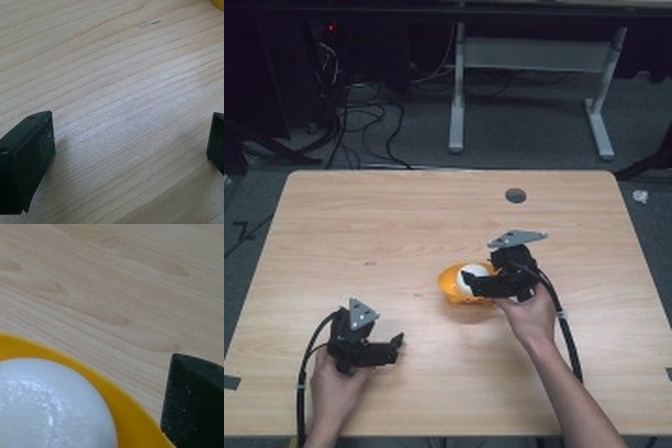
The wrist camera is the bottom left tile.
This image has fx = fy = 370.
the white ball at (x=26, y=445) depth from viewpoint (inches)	5
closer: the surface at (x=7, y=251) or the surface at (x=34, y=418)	surface at (x=34, y=418)
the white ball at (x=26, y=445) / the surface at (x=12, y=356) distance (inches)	2
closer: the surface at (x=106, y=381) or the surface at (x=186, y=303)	surface at (x=106, y=381)
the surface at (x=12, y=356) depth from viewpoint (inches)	6
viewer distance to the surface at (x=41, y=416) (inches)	5
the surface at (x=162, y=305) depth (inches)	10
